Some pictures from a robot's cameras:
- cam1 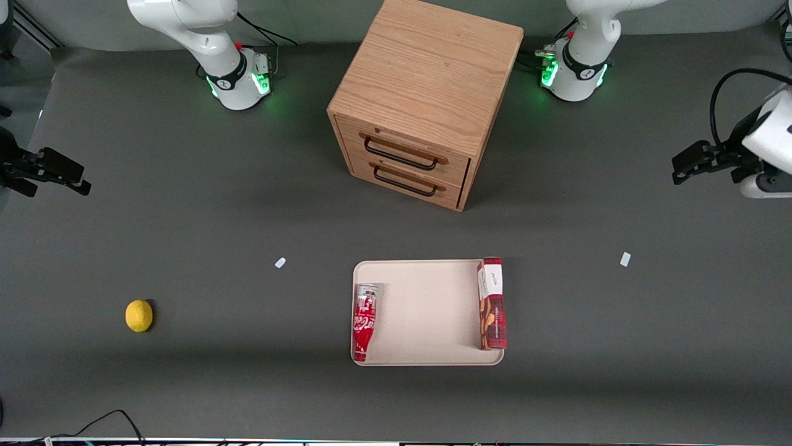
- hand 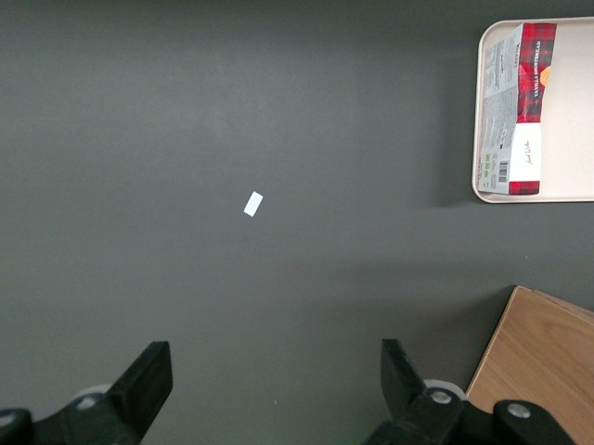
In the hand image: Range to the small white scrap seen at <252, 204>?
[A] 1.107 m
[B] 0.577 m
[B]

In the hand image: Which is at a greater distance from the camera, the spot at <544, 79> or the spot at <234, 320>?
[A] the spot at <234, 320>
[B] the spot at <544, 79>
[A]

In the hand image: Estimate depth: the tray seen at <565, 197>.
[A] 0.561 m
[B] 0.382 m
[A]

